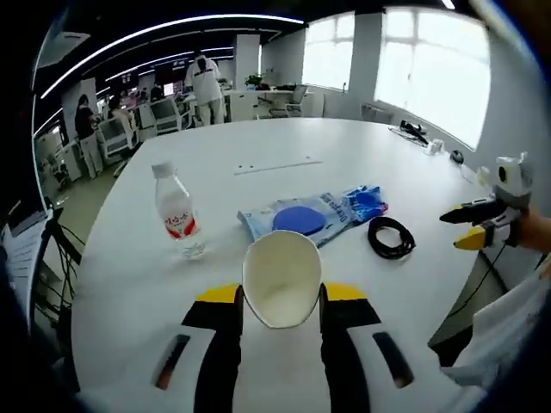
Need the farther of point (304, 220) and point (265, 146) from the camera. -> Point (265, 146)
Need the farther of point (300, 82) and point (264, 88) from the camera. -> Point (300, 82)
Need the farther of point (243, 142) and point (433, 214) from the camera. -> Point (243, 142)
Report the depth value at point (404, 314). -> Around 20.7 centimetres
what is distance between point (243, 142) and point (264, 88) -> Around 309.0 centimetres
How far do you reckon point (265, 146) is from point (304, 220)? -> Around 40.8 centimetres
